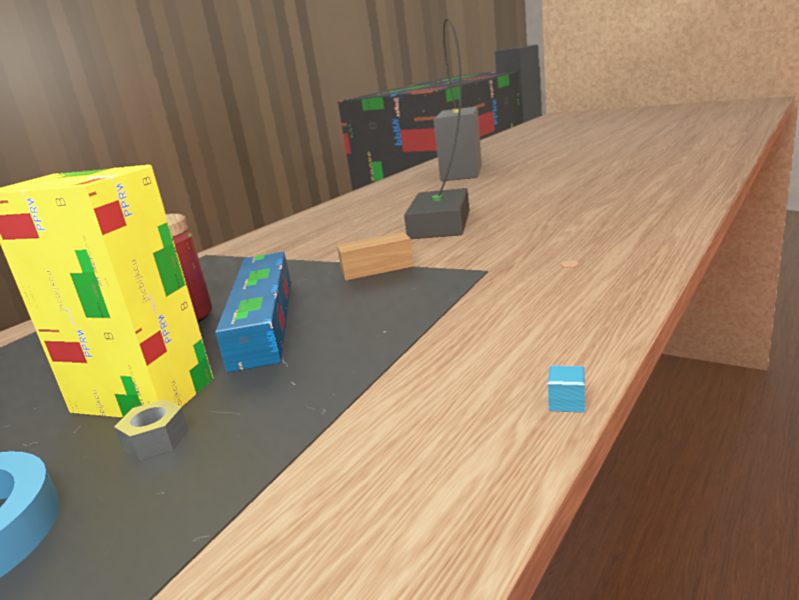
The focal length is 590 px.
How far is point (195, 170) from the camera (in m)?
3.434
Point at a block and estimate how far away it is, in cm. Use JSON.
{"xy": [376, 255], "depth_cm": 66.8}
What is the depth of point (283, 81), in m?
3.558
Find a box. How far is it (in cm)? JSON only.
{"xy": [256, 314], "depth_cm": 50.4}
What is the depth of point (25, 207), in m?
0.394
